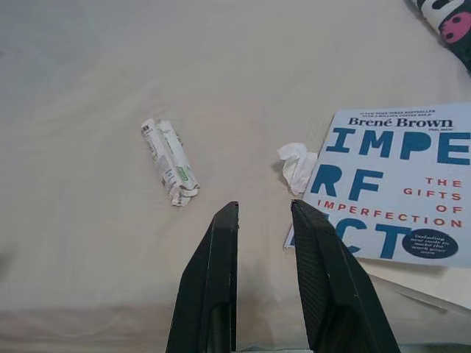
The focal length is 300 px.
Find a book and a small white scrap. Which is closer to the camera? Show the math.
Book: pixel (390, 182), depth ≈ 27.2 cm
Small white scrap: pixel (171, 161), depth ≈ 35.2 cm
Depths: 27.2 < 35.2
Answer: book
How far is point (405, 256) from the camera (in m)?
0.217
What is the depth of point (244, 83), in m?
0.436
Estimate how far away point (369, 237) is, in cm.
24.1
